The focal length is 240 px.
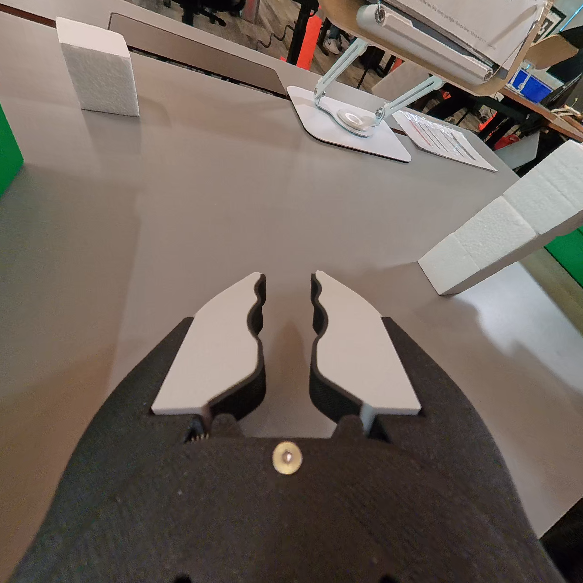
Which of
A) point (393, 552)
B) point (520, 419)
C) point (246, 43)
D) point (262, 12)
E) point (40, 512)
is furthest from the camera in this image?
point (262, 12)

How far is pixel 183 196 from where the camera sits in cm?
22.2

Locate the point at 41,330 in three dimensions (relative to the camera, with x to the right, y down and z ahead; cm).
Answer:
(-13.8, 2.2, 13.5)

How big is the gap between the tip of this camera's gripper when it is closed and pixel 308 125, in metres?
0.345

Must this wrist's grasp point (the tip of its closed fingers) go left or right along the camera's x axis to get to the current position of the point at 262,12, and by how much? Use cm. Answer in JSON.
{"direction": "left", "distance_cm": 40.0}

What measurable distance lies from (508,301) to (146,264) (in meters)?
0.417

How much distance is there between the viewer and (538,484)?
193 mm

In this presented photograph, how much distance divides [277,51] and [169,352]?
3798 millimetres

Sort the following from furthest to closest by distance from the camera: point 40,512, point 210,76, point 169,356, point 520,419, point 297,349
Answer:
point 210,76 → point 520,419 → point 297,349 → point 40,512 → point 169,356

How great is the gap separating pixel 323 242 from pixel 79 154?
226 mm

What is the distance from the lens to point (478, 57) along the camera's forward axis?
0.324m

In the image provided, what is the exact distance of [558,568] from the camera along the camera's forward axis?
0.705 feet

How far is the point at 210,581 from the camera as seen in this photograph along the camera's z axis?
36 millimetres

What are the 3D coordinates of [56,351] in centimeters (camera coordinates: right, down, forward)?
(-12.8, 3.2, 13.3)

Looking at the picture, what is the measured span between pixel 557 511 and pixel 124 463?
0.994ft

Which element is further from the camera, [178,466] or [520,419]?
[520,419]

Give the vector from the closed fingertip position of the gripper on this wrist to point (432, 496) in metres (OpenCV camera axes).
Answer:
(0.027, 0.047, -0.100)

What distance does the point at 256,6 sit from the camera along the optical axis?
9.686 feet

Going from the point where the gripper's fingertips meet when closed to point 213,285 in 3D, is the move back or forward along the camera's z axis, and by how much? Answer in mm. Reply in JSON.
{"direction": "forward", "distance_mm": 42}

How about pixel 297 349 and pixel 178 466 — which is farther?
pixel 297 349

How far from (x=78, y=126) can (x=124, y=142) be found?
0.121 feet

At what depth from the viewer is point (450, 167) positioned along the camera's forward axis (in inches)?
20.66

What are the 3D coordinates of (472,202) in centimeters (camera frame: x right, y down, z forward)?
(34.2, -16.7, 46.1)

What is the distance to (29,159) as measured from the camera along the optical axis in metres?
0.186

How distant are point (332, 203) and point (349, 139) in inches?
7.29

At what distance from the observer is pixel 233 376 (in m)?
0.071

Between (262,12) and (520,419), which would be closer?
(520,419)
